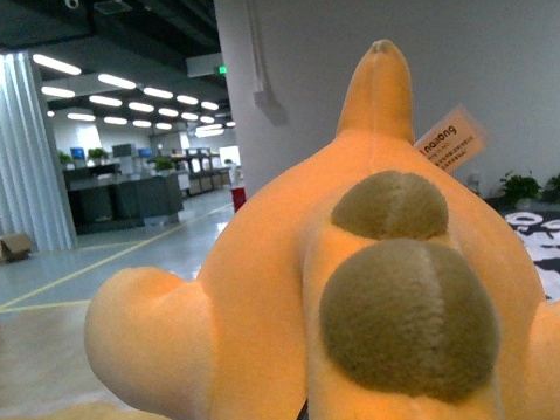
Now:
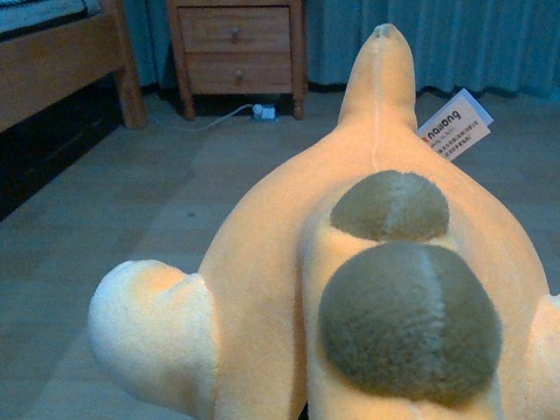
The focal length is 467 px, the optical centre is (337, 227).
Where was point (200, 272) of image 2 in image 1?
moved
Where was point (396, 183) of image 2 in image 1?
moved
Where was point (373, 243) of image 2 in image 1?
moved
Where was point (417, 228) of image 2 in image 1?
moved
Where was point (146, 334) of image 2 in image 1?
moved
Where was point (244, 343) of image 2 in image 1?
moved
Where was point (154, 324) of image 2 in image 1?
moved
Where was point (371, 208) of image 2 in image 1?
moved
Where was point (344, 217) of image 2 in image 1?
moved
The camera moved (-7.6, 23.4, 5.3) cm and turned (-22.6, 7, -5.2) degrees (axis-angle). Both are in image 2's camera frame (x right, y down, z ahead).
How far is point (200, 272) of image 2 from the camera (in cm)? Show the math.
Match in image 1: it moved, so can't triangulate
Estimated depth ≈ 14.8 cm
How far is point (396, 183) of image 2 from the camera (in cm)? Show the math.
Match in image 1: it moved, so can't triangulate
Estimated depth ≈ 7.7 cm
